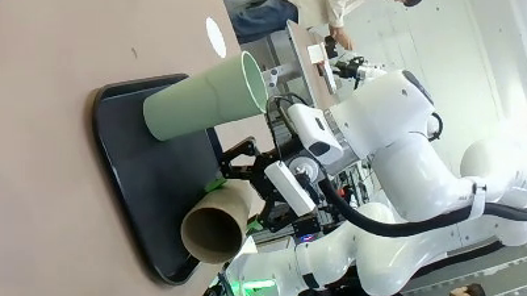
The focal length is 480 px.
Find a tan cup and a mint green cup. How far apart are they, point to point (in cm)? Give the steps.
Tan cup: pixel (213, 230), depth ≈ 67.5 cm
Mint green cup: pixel (228, 92), depth ≈ 58.5 cm
Difference in the image plane ≈ 18.3 cm
Depth difference = 67.5 − 58.5 = 9.0 cm
Distance = √(difference in the image plane² + depth difference²) = √(18.3² + 9.0²) = 20.4 cm
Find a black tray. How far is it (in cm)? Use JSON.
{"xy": [158, 178], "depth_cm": 62.6}
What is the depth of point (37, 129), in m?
0.42
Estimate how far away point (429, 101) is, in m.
0.61
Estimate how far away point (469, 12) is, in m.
4.67
